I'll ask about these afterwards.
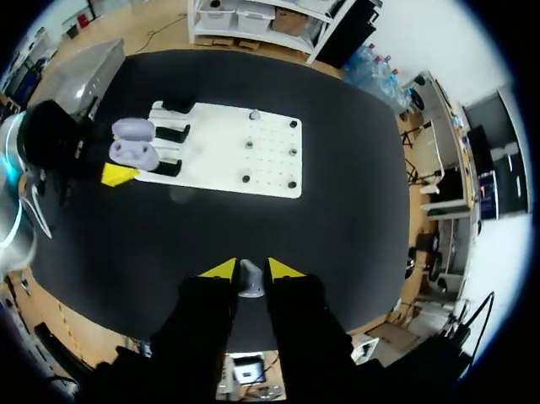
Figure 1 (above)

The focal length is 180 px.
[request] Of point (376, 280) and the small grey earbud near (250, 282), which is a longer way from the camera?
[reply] point (376, 280)
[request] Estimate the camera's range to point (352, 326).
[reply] 30.7 centimeters
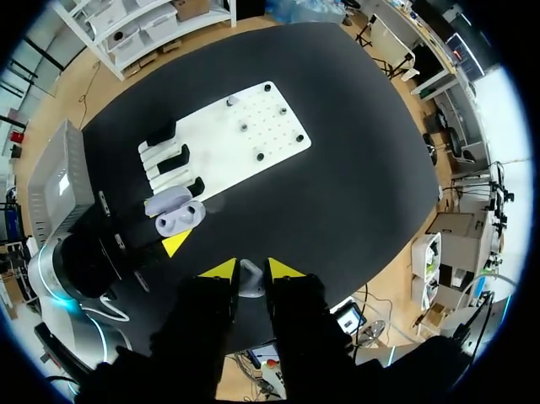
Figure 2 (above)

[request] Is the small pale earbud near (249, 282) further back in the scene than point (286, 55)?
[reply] nope
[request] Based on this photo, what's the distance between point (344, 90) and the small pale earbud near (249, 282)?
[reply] 42.0 centimeters
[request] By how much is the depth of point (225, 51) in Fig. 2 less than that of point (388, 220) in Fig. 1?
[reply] 5.2 centimeters
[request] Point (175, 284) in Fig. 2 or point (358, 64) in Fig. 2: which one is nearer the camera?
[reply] point (175, 284) in Fig. 2
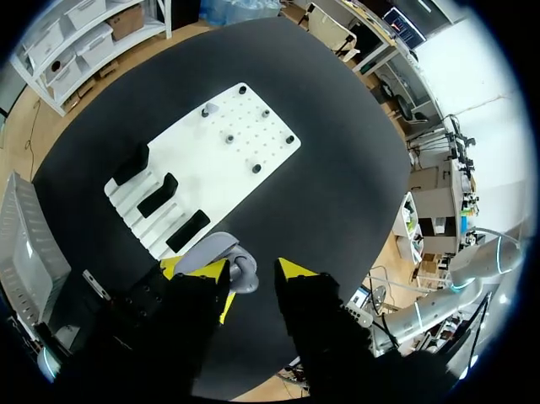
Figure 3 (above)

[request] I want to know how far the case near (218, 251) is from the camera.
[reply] 10.4 centimeters
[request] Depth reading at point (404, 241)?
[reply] 120.4 centimeters
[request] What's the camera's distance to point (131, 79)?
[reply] 21.7 centimeters
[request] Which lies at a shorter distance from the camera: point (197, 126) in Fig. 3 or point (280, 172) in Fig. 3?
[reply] point (197, 126) in Fig. 3
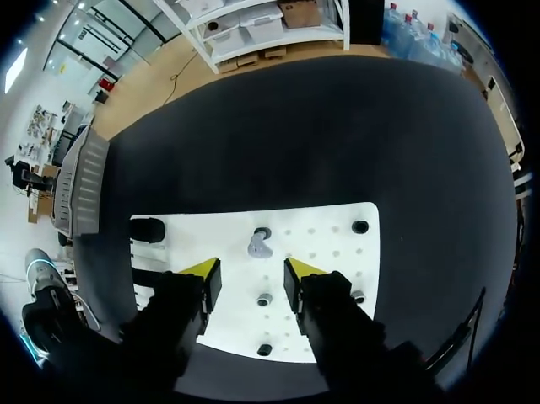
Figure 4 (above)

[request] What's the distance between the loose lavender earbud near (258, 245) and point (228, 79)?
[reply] 22.2 centimeters
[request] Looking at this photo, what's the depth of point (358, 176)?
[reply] 13.8 centimeters
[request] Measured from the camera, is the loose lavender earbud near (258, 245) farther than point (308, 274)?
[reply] yep
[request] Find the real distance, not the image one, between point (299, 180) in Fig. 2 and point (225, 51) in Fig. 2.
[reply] 33.9 centimeters
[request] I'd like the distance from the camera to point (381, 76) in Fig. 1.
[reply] 101.1 centimeters
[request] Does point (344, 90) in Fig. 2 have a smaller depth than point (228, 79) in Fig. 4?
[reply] nope
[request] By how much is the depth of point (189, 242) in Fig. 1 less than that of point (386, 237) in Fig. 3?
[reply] 9.3 centimeters
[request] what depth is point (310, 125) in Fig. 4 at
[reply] 15.9 centimeters
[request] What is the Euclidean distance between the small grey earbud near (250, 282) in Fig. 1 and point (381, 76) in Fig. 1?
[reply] 179.7 centimeters
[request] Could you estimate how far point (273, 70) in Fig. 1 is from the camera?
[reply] 33.9 centimeters
